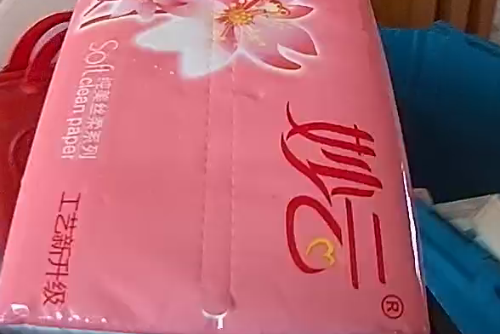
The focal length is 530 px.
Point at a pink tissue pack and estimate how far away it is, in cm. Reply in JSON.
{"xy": [213, 181], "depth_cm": 10.6}
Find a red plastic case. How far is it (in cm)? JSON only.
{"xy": [1, 146], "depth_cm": 54.7}
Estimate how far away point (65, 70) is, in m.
0.13
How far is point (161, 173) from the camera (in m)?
0.11
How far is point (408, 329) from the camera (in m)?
0.09
